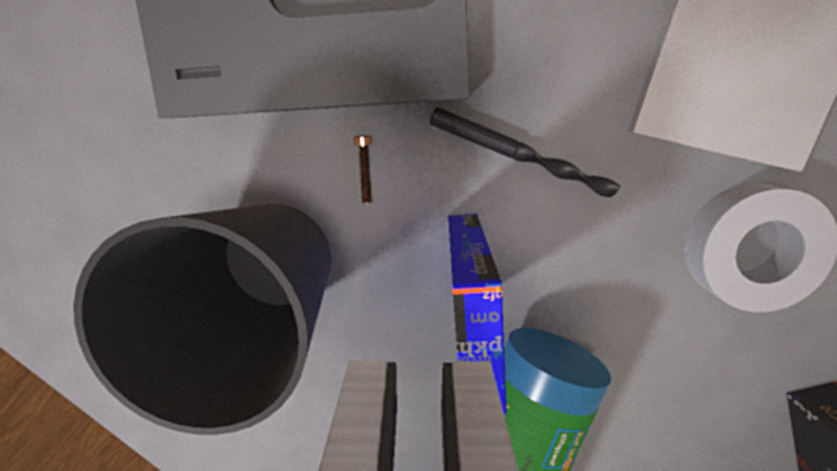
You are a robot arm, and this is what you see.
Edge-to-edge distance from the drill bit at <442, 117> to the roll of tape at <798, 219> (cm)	5 cm
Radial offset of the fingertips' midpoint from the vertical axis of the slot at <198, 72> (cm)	14 cm
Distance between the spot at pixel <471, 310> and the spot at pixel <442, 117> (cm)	11 cm
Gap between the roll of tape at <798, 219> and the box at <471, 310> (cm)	11 cm
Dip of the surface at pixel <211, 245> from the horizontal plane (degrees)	82 deg
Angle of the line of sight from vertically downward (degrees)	15 deg
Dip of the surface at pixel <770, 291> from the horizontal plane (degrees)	1 deg
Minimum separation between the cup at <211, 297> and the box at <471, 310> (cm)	5 cm
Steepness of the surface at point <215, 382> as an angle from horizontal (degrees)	82 deg
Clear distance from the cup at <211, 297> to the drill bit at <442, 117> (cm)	8 cm
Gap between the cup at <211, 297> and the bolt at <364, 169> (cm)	3 cm
